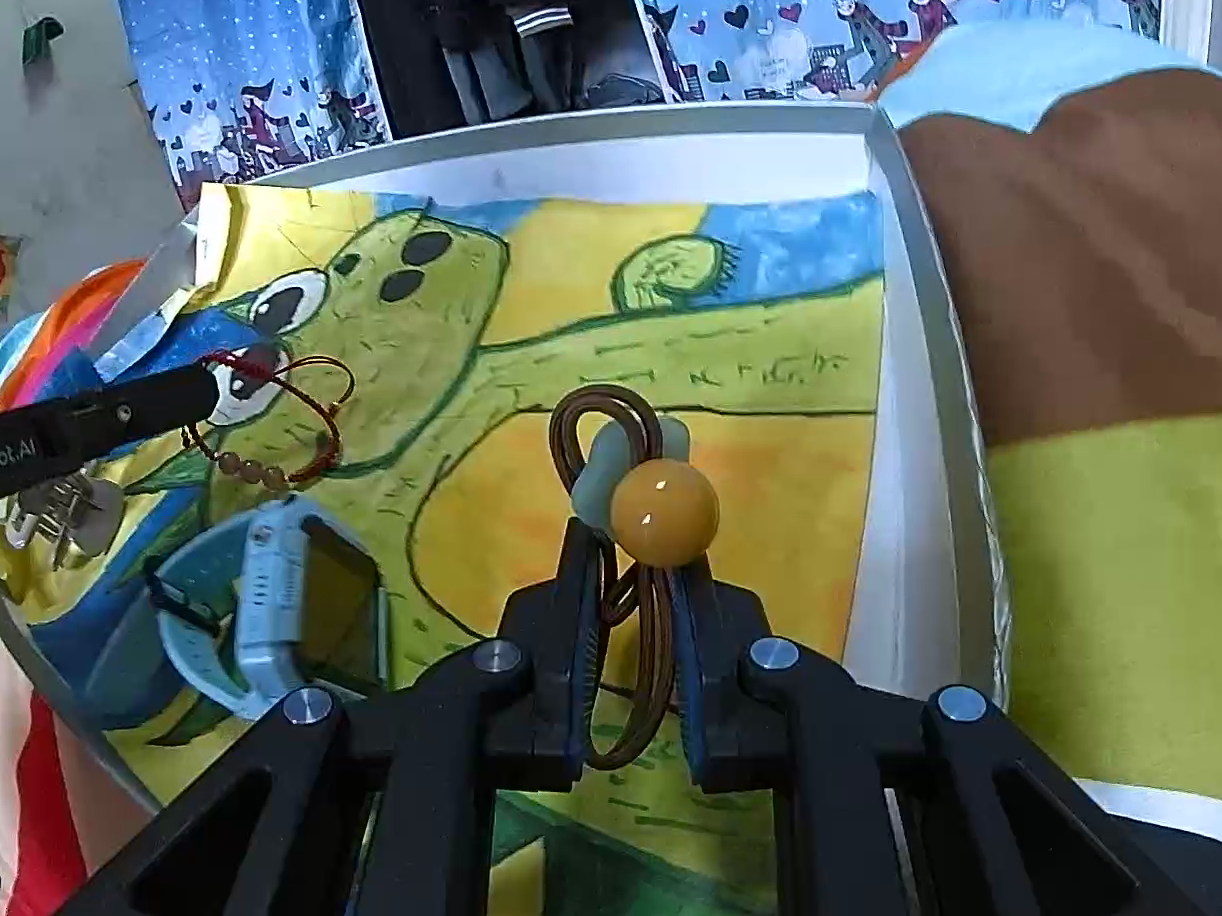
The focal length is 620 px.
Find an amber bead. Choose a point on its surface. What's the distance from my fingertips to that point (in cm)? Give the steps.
Where the fingertips would meet: at (634, 548), depth ~ 12.9 cm
Amber bead: at (665, 513), depth ~ 9.0 cm
Forward = object depth - fingertip depth = 9.0 - 12.9 = -3.9 cm
Right of the fingertips ~ 0.4 cm
Down from the fingertips ~ -1.7 cm
Total distance = sqrt(forward**2 + right**2 + down**2) = sqrt((-3.9)**2 + 0.4**2 + (-1.7)**2) = 4.3 cm
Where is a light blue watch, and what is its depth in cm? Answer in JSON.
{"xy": [271, 594], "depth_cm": 10.5}
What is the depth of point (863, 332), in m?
0.17
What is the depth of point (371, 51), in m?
0.77
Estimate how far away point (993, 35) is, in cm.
27.3
